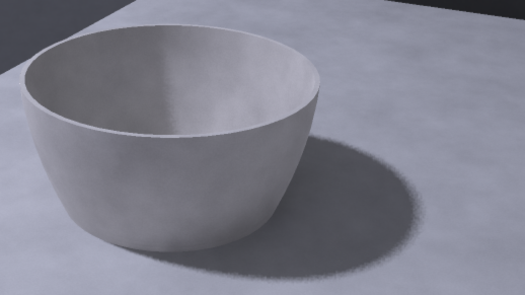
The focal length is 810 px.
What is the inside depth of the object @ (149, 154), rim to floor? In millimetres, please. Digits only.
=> 79
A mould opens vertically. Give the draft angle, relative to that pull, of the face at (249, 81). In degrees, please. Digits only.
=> 11
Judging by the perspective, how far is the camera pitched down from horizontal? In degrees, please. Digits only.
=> 27
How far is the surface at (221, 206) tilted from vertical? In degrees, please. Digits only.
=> 15
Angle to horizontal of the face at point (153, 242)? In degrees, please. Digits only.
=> 69
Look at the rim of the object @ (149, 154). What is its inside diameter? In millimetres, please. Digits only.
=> 168
